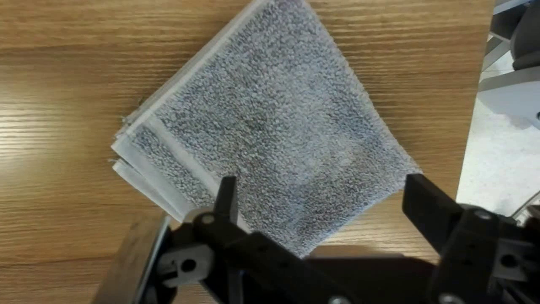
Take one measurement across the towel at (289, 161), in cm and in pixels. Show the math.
Physical size ≈ 18.1 cm
Edges: (193, 58), (347, 222)
Apparent size = sqrt((347 - 193)^2 + (222 - 58)^2) = 225 px
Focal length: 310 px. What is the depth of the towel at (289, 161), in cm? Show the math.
Distance from the camera = focal length * physical size / apparent size = 310 * 18.1 / 225 = 24.9 cm
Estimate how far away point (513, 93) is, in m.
0.474
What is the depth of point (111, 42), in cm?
22.4
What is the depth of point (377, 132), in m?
0.237
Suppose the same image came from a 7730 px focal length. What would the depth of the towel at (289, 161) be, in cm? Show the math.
Distance from the camera = focal length * physical size / apparent size = 7730 * 18.1 / 225 = 621.8 cm
